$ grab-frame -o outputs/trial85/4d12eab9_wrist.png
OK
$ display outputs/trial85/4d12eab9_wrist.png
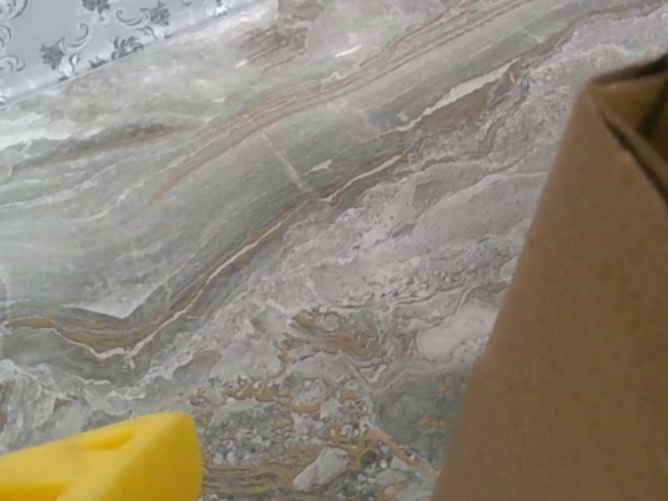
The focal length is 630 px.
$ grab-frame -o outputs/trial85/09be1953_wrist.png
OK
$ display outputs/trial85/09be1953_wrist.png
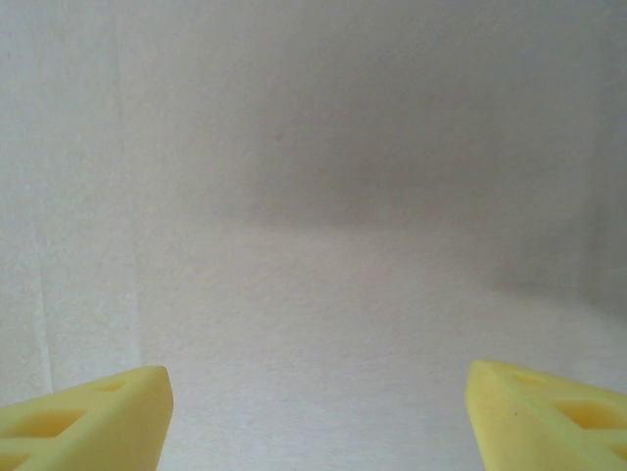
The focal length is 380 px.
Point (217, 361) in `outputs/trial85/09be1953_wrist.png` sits 6.1 inches from the camera.
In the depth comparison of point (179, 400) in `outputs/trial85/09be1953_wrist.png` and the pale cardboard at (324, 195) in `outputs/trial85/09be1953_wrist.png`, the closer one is the pale cardboard at (324, 195) in `outputs/trial85/09be1953_wrist.png`.
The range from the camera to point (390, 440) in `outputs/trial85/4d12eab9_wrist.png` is 7.4 inches.
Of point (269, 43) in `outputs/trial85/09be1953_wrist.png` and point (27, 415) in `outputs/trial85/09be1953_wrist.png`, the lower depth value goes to point (27, 415) in `outputs/trial85/09be1953_wrist.png`.
